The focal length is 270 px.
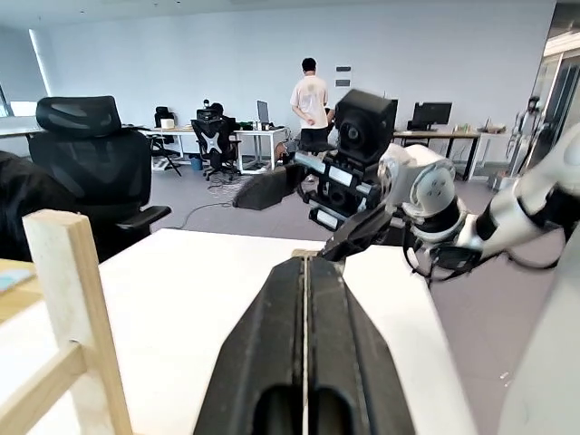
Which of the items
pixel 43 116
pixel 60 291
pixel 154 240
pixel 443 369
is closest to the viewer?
pixel 60 291

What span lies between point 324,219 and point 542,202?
232 millimetres

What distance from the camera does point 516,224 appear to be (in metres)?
0.31

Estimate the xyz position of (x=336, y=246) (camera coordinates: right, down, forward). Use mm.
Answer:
(28, 5, 208)

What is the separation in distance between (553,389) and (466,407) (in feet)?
0.36

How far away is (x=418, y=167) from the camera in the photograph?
279 millimetres

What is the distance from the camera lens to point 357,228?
220mm

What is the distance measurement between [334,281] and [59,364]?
188 millimetres

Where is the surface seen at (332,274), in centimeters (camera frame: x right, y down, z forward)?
(0.9, 1.0, 8.0)

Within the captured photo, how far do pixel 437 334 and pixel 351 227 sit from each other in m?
0.31

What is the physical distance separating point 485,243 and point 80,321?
399 millimetres

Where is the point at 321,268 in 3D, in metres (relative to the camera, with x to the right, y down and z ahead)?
(0.006, 0.009, 0.083)

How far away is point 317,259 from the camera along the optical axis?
0.09 meters

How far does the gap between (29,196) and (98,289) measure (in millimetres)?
951

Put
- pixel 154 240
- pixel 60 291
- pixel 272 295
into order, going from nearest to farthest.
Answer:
pixel 272 295 → pixel 60 291 → pixel 154 240

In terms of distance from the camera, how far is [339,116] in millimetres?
228

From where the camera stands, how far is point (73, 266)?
6.12 inches

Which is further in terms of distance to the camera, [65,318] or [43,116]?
[43,116]

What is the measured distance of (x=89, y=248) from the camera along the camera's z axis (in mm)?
160

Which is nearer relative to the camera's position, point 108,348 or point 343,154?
point 108,348

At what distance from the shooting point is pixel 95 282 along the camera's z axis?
16.7 centimetres

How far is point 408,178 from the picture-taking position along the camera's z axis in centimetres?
27.7
